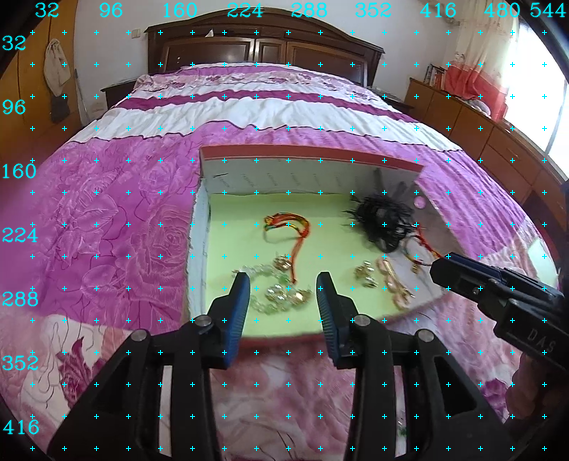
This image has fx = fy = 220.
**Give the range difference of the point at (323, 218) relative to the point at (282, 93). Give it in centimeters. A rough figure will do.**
-48 cm

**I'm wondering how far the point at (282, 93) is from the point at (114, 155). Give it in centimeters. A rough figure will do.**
66 cm

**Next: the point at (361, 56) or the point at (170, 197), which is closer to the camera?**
The point at (170, 197)

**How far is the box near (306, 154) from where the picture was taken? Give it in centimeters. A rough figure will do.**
21 cm

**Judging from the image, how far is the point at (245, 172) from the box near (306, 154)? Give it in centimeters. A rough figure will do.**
7 cm

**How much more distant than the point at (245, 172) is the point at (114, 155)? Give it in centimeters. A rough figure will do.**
10 cm

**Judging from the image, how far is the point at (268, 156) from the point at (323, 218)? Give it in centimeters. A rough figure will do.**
10 cm

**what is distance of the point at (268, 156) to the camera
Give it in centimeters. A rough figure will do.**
21 cm

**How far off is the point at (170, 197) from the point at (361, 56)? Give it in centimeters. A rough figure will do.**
208 cm

